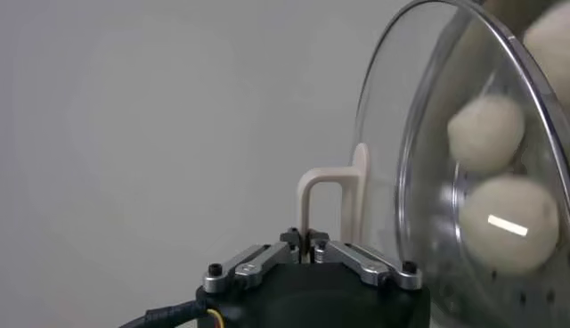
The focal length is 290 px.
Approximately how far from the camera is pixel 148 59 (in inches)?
20.57

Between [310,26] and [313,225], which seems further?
[313,225]

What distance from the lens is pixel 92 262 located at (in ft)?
2.032

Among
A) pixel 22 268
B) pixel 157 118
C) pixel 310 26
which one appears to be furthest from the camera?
pixel 22 268

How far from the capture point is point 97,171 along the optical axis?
57.1 cm

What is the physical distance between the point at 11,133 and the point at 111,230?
25.8 cm

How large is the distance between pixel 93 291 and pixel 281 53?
0.640m

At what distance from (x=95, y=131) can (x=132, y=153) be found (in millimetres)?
78

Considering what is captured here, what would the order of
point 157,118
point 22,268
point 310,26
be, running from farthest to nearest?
point 22,268, point 157,118, point 310,26

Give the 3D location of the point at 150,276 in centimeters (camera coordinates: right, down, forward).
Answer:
(-29.6, 23.7, 62.9)

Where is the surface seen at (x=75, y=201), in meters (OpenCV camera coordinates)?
(-0.429, 0.071, 0.585)

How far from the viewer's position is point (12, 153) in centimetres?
55.8

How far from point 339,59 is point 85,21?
45.2cm

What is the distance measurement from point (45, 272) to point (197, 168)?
1.350 feet

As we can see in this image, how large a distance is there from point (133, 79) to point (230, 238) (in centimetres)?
35.5

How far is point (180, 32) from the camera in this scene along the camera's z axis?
51.1 centimetres

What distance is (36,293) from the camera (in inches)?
24.91

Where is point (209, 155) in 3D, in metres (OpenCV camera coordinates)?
(-0.150, -0.022, 0.562)

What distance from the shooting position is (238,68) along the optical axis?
52.2cm

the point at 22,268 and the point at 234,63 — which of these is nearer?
the point at 234,63

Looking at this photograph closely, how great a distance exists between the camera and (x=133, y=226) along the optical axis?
60.1cm

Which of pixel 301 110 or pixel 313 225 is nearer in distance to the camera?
pixel 301 110

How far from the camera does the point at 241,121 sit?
54.5 centimetres
